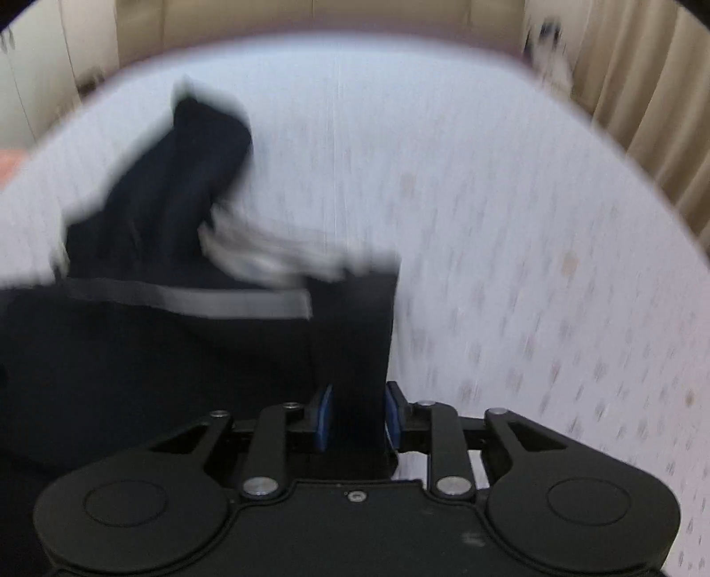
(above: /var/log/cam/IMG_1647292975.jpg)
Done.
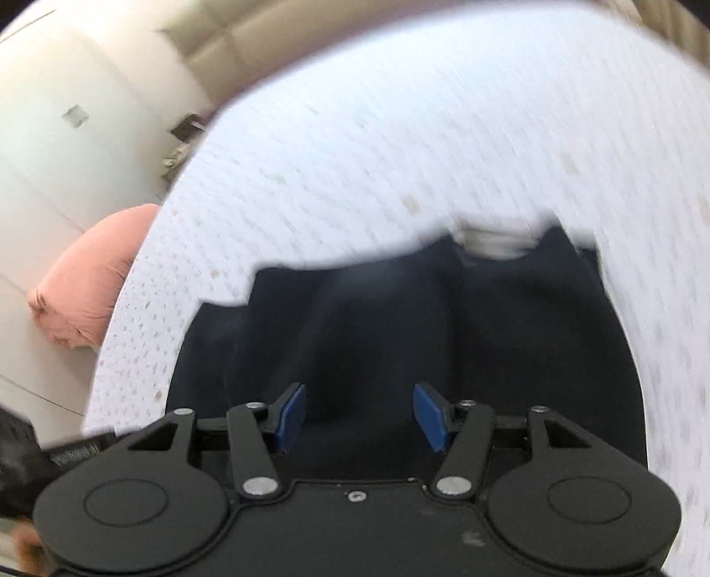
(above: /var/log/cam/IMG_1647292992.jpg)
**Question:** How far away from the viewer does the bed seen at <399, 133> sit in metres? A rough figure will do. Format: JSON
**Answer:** {"answer_m": 0.54}

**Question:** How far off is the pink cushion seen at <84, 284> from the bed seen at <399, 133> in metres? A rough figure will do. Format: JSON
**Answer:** {"answer_m": 1.05}

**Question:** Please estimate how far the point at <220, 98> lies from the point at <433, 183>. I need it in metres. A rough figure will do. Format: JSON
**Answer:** {"answer_m": 1.41}

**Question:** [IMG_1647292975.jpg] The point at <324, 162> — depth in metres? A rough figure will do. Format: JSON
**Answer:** {"answer_m": 0.41}

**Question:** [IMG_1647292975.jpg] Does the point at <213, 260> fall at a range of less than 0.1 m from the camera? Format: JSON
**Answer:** {"answer": false}

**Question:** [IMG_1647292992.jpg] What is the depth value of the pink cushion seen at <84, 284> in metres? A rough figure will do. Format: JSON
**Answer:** {"answer_m": 0.80}

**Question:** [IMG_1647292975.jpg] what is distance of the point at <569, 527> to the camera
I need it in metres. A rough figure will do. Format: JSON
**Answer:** {"answer_m": 0.04}

